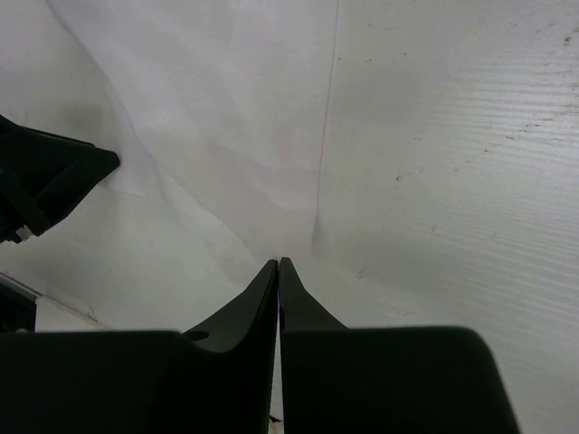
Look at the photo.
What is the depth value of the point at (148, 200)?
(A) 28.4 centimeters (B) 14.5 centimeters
(A)
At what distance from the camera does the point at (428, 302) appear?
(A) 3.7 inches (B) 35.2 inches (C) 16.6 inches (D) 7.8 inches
(D)
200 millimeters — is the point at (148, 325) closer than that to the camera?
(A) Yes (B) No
(B)
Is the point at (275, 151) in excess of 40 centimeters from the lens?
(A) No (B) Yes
(A)
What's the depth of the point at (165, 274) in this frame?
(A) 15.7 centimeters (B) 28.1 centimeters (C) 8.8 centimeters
(B)
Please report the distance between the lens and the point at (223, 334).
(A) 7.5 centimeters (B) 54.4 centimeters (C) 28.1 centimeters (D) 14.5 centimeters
(A)
